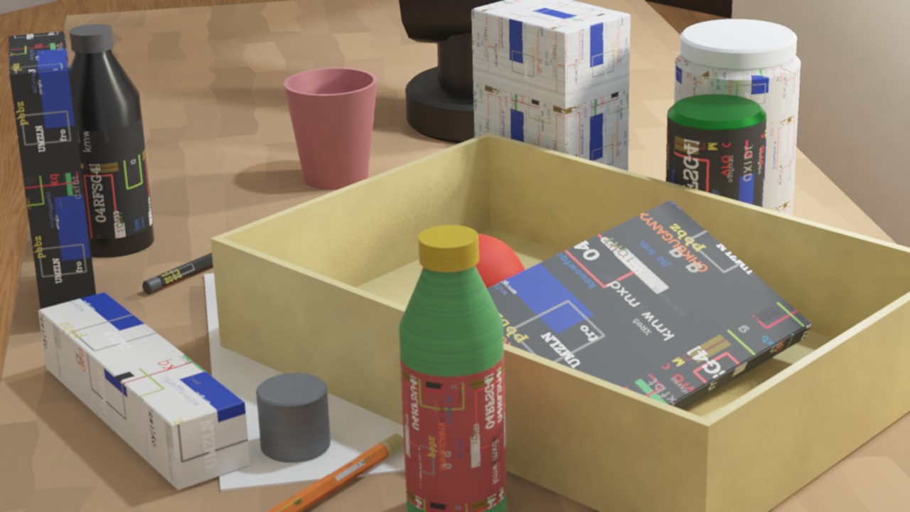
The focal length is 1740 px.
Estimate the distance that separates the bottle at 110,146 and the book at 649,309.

They're about 42.5 cm apart.

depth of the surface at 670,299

I'd say 104.9 cm.

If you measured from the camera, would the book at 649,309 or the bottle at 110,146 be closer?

Closer: the book

